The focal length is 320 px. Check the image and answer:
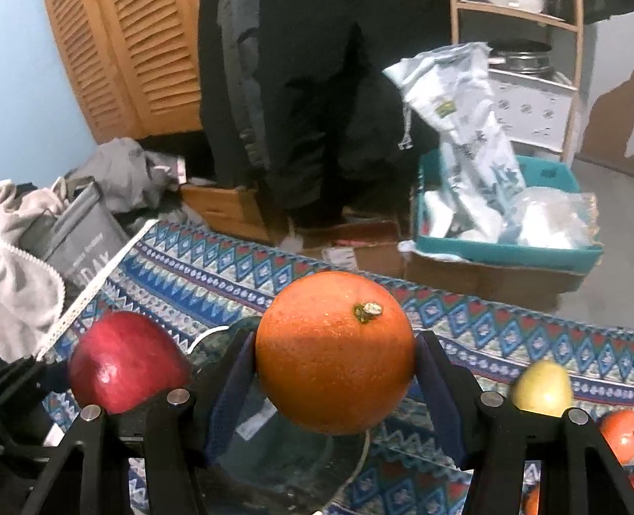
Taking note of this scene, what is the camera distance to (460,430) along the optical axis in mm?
62

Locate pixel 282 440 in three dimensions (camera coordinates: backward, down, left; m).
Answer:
(-0.298, 0.196, 0.039)

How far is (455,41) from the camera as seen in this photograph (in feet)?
1.647

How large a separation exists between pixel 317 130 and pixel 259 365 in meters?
0.523

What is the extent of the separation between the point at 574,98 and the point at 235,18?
0.693 meters

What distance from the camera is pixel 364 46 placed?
447 mm

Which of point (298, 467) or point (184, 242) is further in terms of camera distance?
point (184, 242)

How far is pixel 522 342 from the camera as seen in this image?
0.981 ft

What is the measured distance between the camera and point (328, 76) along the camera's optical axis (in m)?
0.461

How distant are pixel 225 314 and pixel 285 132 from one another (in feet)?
1.062

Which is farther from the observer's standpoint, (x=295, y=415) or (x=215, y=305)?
(x=215, y=305)

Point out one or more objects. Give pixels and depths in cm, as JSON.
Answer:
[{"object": "orange", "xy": [336, 351], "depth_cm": 9.4}, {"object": "apple", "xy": [126, 361], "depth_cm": 12.6}]

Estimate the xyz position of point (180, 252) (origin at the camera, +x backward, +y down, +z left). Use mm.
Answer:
(-522, -9, 242)

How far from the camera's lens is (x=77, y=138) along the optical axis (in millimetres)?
919

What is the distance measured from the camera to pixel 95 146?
39.17 inches

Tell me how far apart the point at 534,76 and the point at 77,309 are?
42.57 inches

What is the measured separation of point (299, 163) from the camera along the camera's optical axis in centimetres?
57.6

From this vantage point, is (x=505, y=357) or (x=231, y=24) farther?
(x=231, y=24)
